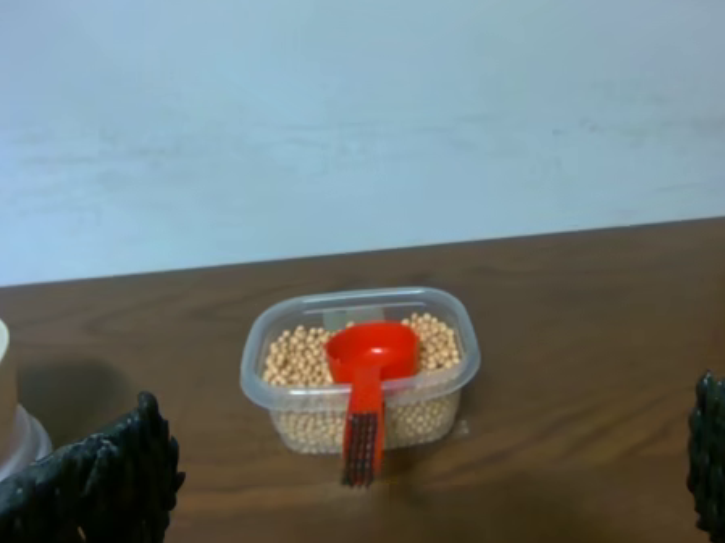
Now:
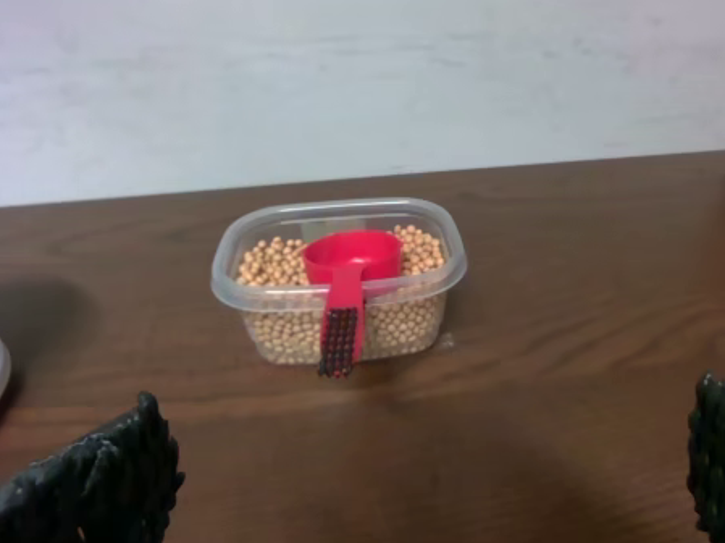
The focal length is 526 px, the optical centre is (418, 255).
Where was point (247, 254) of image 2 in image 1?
[273, 345]
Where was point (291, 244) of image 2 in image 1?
[314, 333]
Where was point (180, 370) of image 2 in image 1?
[208, 458]
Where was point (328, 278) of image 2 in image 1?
[350, 377]
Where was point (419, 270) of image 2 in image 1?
[434, 362]
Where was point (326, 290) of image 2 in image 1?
[348, 390]
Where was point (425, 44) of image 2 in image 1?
[439, 127]
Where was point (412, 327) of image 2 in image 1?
[429, 419]
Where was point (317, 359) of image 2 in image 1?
[339, 454]
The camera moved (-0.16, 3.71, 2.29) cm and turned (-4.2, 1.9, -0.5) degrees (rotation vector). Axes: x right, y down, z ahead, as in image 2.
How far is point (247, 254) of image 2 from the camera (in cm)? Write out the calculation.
In image 1: (273, 345)
Lens distortion: small
Corrected for the turn = (273, 345) rotated by (4.2, -1.9, 0.5) degrees = (255, 305)
Parallax in y = 305 - 254 = 51 px
Pixels from centre = 305 - 255 = 50 px
Depth = (focal length · move down - pixels from centre · move ahead) / parallax = (526 · 3.71 - 50 · 2.29) / 51 = (1951.46 - 114.5) / 51 = 1836.96 / 51 = 36.0 cm
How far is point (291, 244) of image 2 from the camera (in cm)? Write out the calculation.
In image 1: (314, 333)
Lens distortion: small
Corrected for the turn = (314, 333) rotated by (4.2, -1.9, 0.5) degrees = (296, 293)
Parallax in y = 293 - 244 = 49 px
Pixels from centre = 293 - 255 = 38 px
Depth = (focal length · move down - pixels from centre · move ahead) / parallax = (526 · 3.71 - 38 · 2.29) / 49 = (1951.46 - 87.02) / 49 = 1864.44 / 49 = 38.0 cm
